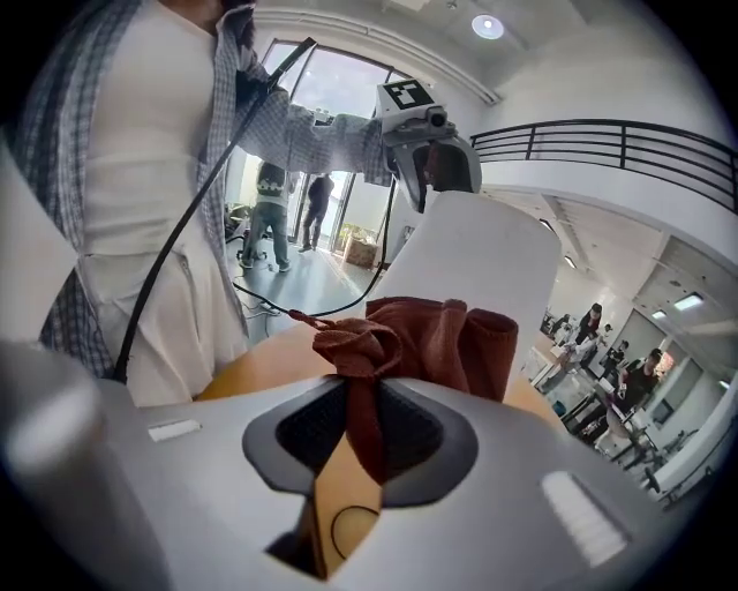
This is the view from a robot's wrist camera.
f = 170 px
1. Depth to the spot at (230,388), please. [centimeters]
23.1 centimeters
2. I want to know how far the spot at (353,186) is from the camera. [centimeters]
321.7 centimeters
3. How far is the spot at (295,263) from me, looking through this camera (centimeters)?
261.9 centimeters
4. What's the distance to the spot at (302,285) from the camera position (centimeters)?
212.0 centimeters
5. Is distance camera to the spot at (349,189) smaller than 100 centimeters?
no
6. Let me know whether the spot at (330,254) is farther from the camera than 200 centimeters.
yes
